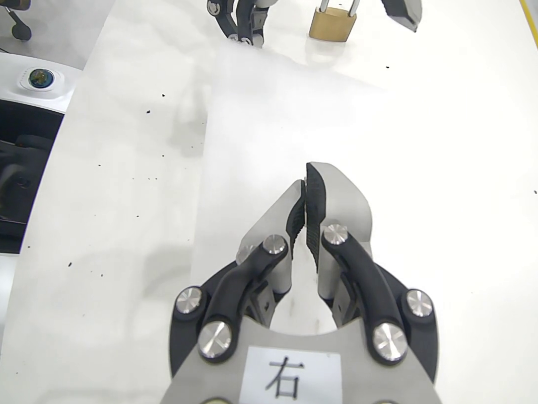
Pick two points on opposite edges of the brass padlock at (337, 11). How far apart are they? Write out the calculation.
Real size ≈ 4.0 cm
Endpoints: (319, 6), (356, 16)
Size in pixels = √((356 - 319)² + (16 - 6)²) = 38 px
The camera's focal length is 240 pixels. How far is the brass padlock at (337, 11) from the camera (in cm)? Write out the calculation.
Depth = focal length · real size / size in pixels = 240 · 4.0 / 38 = 25.3 cm
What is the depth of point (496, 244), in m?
0.243
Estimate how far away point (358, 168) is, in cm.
23.2
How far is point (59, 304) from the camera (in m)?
0.152
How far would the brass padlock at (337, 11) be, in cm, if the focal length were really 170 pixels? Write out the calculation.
Depth = focal length · real size / size in pixels = 170 · 4.0 / 38 = 17.9 cm
